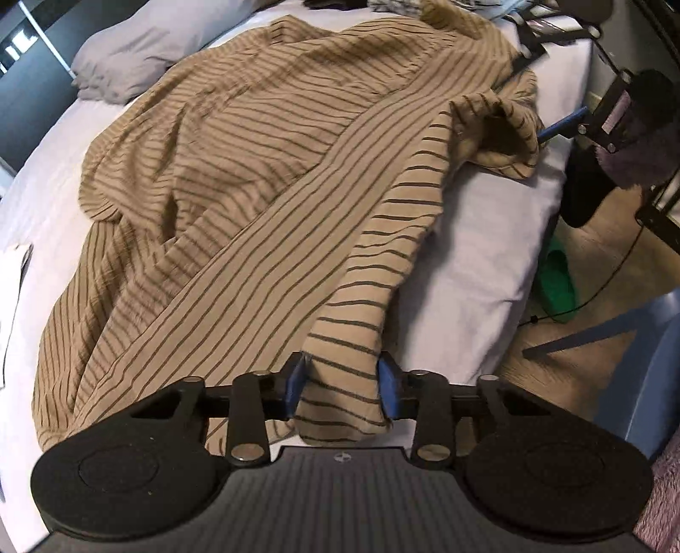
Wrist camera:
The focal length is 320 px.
the surface at (479,225) depth value: 9 inches
the surface at (460,99) z distance from camera: 8 inches
line length the surface at (257,543) to the surface at (460,99): 10 inches
